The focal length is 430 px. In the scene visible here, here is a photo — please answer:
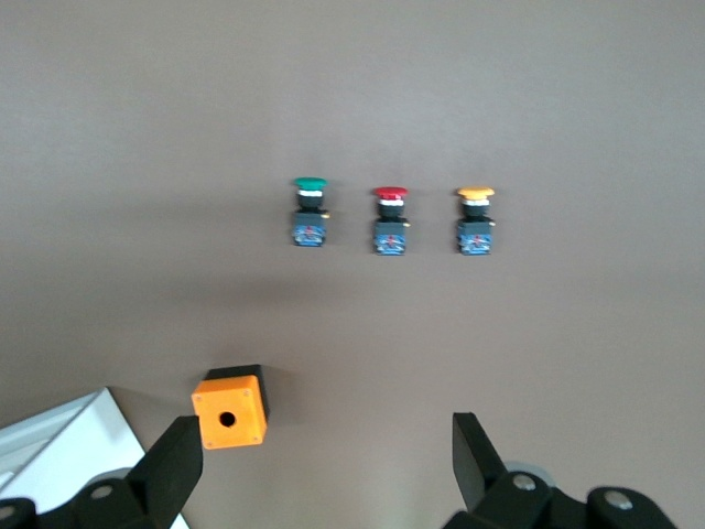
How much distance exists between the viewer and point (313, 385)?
572mm

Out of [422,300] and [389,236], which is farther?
[422,300]

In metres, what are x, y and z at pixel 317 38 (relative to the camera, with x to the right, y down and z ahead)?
(-0.041, -0.251, 0.466)

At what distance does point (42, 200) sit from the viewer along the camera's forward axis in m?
0.507

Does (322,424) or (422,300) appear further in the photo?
(322,424)

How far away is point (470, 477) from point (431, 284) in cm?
42.0

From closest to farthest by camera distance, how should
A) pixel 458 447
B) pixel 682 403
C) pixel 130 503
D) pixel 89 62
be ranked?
pixel 130 503
pixel 458 447
pixel 89 62
pixel 682 403

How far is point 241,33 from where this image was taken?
0.464 meters

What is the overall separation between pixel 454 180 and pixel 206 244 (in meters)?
0.310

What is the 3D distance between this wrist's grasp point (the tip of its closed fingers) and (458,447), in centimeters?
5.0

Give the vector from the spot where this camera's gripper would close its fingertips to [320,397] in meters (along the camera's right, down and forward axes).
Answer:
(-0.037, 0.118, 0.413)

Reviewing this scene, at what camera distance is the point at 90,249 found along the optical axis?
0.523 m

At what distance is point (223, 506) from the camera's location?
2.036 ft

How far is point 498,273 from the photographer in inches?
21.08

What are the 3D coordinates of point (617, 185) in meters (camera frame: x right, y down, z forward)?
(0.316, -0.097, 0.509)

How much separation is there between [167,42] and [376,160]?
26.4cm

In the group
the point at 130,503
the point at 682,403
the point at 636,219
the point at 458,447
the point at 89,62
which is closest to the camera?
the point at 130,503

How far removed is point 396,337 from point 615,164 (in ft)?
1.108

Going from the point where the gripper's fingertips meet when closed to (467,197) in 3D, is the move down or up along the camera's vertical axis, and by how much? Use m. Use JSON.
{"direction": "up", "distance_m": 0.138}

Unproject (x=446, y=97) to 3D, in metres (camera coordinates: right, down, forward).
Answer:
(0.104, -0.192, 0.483)

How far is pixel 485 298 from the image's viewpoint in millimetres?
544

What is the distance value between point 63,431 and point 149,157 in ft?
1.064

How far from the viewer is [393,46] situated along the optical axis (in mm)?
469

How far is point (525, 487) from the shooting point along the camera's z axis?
101mm

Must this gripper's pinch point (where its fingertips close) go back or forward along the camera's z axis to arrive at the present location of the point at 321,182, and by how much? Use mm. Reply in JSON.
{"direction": "forward", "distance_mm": 317}

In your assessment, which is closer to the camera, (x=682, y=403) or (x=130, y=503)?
(x=130, y=503)

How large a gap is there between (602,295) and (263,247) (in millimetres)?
434
